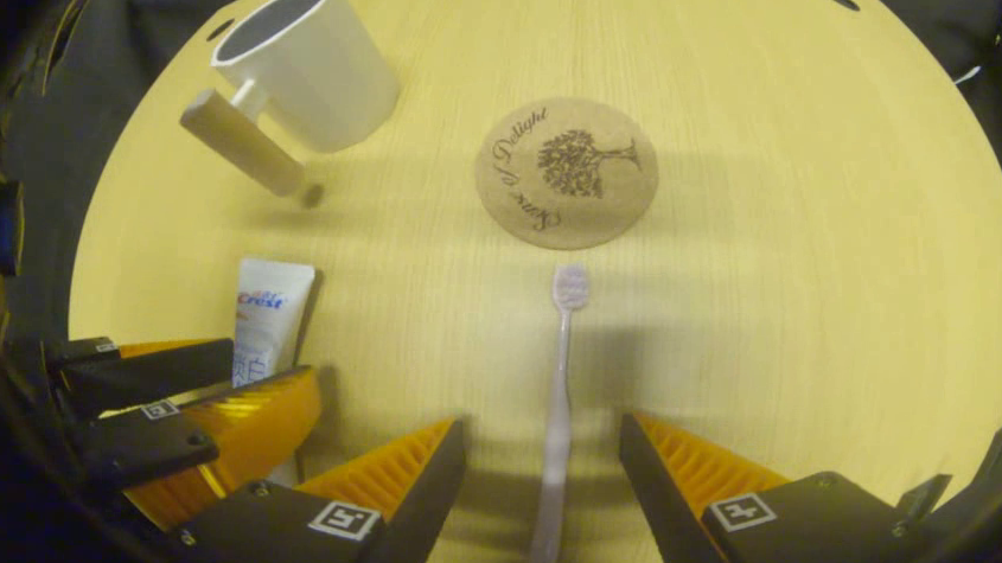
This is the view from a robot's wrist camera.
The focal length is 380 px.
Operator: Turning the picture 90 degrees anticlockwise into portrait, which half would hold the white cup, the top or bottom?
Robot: bottom
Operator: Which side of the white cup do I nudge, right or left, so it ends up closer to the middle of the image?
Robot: left
